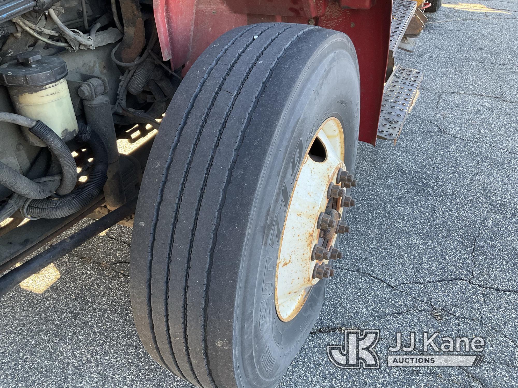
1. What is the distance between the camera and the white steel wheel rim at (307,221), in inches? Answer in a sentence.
Seen from the camera, the white steel wheel rim at (307,221) lies at a depth of 71.8 inches.
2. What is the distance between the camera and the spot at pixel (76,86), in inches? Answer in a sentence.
Seen from the camera, the spot at pixel (76,86) lies at a depth of 72.7 inches.
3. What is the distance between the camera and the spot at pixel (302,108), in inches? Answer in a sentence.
Seen from the camera, the spot at pixel (302,108) lies at a depth of 64.8 inches.
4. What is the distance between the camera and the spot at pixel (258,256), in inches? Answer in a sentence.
Seen from the camera, the spot at pixel (258,256) lies at a depth of 62.5 inches.
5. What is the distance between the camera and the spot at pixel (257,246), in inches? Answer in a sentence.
Seen from the camera, the spot at pixel (257,246) lies at a depth of 62.0 inches.
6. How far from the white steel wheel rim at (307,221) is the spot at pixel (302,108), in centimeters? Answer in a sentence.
A string stretched from the spot at pixel (302,108) to the white steel wheel rim at (307,221) would measure 34.6 centimeters.
